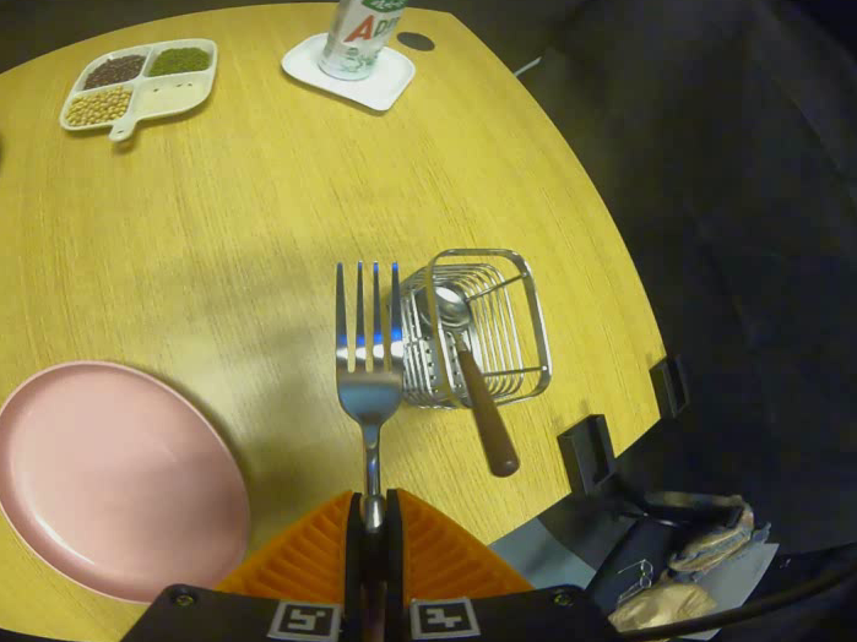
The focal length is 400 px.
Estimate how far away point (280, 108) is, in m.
0.33
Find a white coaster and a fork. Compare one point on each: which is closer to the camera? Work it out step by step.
White coaster: at (377, 90), depth ≈ 35.9 cm
Fork: at (372, 381), depth ≈ 14.4 cm
Depths: 14.4 < 35.9
Answer: fork
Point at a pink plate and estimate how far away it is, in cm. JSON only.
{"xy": [120, 494], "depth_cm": 22.0}
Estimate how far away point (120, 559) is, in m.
0.20
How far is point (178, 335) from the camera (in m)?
0.26
